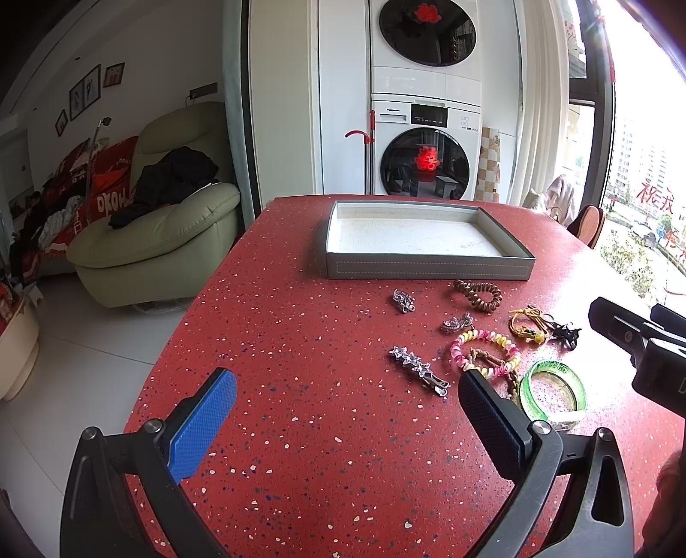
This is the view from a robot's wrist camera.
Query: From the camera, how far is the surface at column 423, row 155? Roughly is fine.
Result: 121 centimetres
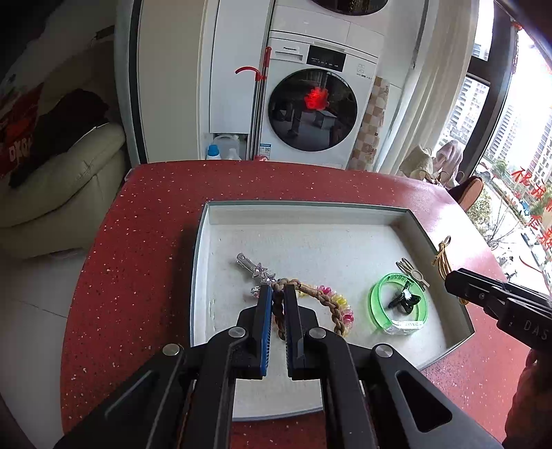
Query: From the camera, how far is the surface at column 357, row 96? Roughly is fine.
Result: 93 centimetres
